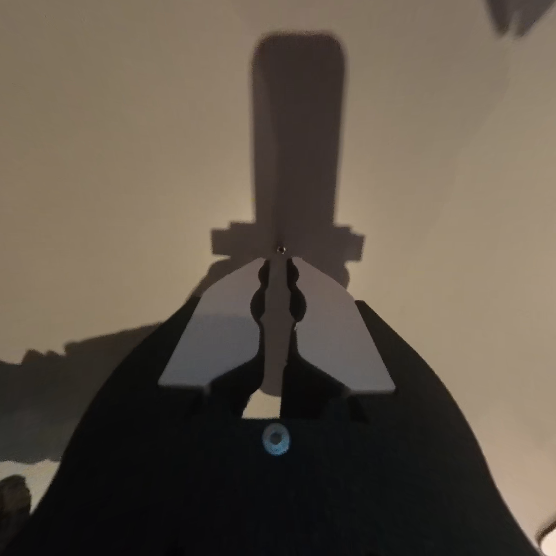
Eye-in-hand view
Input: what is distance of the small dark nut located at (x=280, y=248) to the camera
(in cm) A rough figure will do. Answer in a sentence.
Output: Seen from the camera, the small dark nut located at (x=280, y=248) lies at a depth of 15cm.
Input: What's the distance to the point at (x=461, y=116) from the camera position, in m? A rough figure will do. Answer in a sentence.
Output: The distance between the lens and the point at (x=461, y=116) is 0.12m.
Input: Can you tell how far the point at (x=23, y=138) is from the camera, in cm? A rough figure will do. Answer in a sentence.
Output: The point at (x=23, y=138) is at a depth of 13cm.
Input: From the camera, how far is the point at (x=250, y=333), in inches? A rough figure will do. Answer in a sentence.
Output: The z-distance from the camera to the point at (x=250, y=333) is 3in.
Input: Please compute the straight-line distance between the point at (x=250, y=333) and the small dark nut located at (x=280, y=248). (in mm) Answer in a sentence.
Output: As the crow flies, the point at (x=250, y=333) to the small dark nut located at (x=280, y=248) is 79mm.
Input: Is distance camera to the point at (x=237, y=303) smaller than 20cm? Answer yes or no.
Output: Yes
